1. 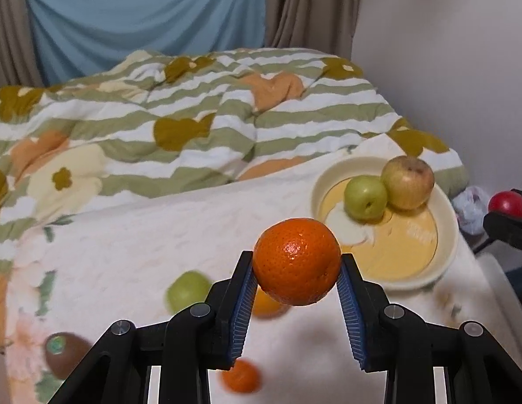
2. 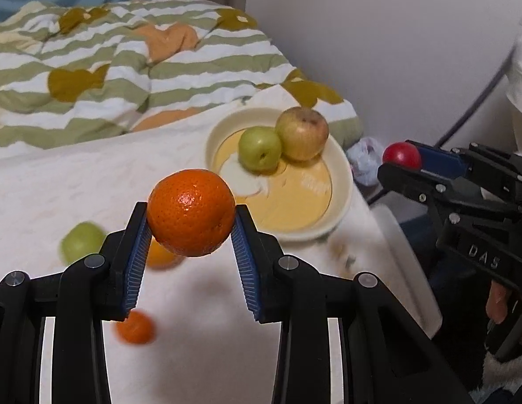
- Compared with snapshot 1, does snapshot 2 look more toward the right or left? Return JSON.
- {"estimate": "right"}
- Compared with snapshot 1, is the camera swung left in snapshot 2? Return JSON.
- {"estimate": "no"}
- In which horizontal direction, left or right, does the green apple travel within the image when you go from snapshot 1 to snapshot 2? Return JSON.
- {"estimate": "left"}
